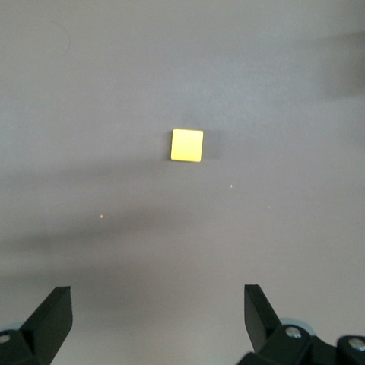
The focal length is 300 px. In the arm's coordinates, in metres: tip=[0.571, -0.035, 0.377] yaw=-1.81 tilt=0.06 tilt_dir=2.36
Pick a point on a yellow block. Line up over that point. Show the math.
Yellow block: pixel (186, 145)
Going straight down, the gripper lands at: (176, 182)
Gap right in the image ≈ 0.019 m
Gap up in the image ≈ 0.067 m
Image right, in the arm's axes = (cos(yaw), sin(yaw)) = (cos(-1.81), sin(-1.81)) = (-0.237, -0.972)
Image up, in the arm's axes = (-sin(yaw), cos(yaw)) = (0.972, -0.237)
Move = gap right × image right + gap up × image up = 0.019 × (-0.237, -0.972) + 0.067 × (0.972, -0.237) = (0.061, -0.034) m
Goal = tip + move = (0.571, -0.035) + (0.061, -0.034) = (0.632, -0.069) m
Length of the move = √(0.061² + (-0.034)²) = 0.070 m
Already lined up (within 0.02 m)? 0.070 ≥ 0.02, so no
